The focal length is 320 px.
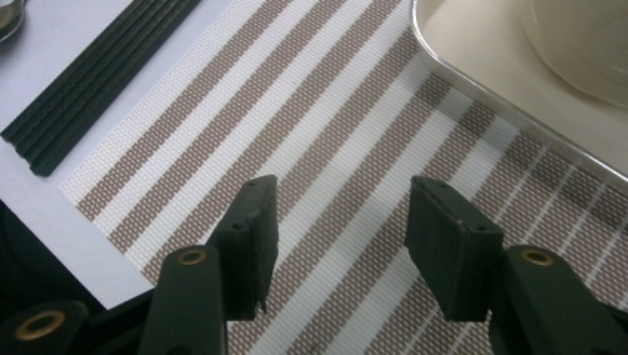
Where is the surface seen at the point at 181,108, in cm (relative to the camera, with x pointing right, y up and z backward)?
(-6.3, 3.3, -15.4)

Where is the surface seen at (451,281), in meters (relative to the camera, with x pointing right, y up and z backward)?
(0.031, -0.024, -0.073)

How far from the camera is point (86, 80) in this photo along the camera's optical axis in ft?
0.521

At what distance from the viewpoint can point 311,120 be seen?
0.146 metres

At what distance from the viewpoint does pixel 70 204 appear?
147 millimetres

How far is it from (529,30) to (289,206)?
0.431 feet

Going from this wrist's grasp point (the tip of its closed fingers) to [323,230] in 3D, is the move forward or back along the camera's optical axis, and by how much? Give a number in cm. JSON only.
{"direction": "forward", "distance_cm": 2.1}

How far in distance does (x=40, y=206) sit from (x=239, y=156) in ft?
0.315

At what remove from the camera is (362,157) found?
14.0 centimetres

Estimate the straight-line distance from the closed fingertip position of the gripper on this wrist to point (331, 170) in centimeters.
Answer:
2.9

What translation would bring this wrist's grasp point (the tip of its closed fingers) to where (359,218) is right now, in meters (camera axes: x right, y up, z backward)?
(0.010, -0.010, -0.021)

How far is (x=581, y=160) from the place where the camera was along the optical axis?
12.2cm

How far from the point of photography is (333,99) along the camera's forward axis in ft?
0.486

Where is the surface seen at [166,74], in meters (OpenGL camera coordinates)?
(-0.073, 0.052, -0.160)

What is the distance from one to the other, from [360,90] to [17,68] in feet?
0.593

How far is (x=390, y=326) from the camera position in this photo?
4.82 inches

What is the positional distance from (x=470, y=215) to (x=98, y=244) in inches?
5.85

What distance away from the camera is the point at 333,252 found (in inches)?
5.16

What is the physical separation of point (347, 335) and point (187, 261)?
0.081m

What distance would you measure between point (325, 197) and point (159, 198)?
0.244ft

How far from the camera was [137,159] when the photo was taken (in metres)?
0.150

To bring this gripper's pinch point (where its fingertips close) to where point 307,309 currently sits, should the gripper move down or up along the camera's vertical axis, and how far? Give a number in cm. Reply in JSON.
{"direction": "down", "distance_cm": 4.6}

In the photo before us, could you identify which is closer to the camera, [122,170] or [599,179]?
[599,179]
